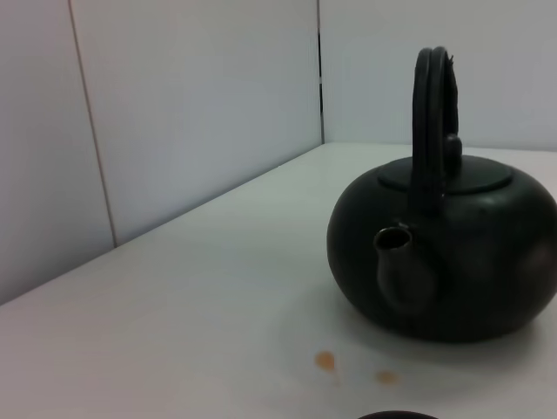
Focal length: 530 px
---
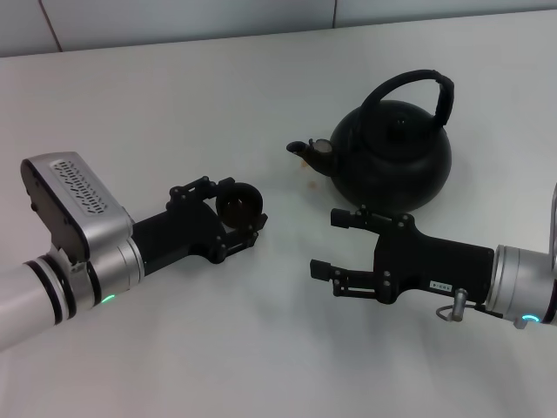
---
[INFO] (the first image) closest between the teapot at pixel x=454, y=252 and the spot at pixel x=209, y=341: teapot at pixel x=454, y=252
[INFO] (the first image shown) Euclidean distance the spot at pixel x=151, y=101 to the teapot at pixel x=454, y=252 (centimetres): 34
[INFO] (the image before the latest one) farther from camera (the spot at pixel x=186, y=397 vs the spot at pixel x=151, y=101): spot at pixel x=151, y=101
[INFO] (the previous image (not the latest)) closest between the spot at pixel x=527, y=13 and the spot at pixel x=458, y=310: spot at pixel x=458, y=310
